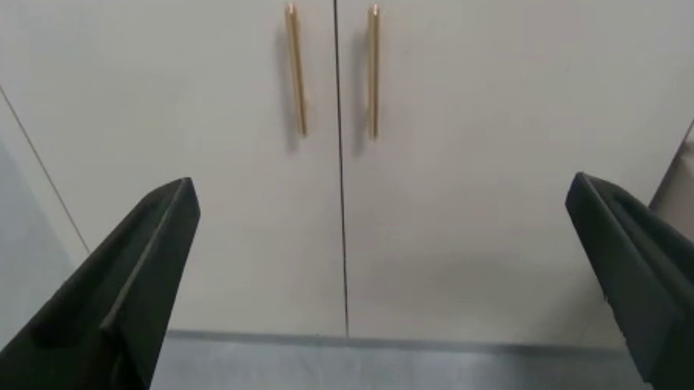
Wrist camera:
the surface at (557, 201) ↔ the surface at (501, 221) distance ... 77 millimeters
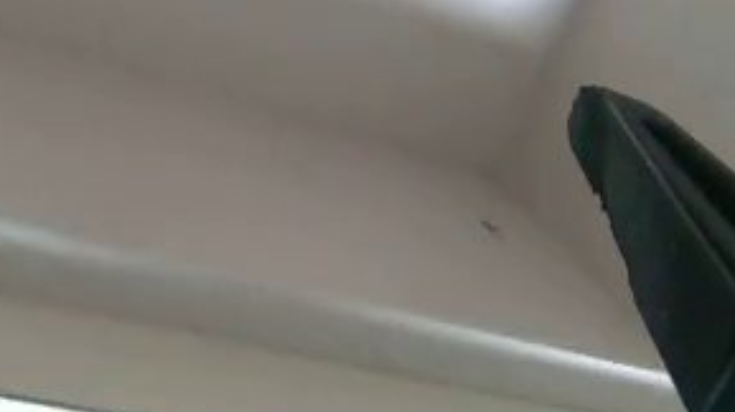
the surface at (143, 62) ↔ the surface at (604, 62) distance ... 172 millimeters
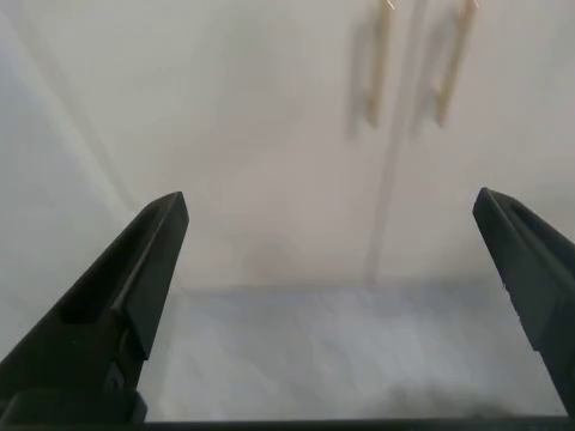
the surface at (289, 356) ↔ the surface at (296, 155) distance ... 510 millimeters
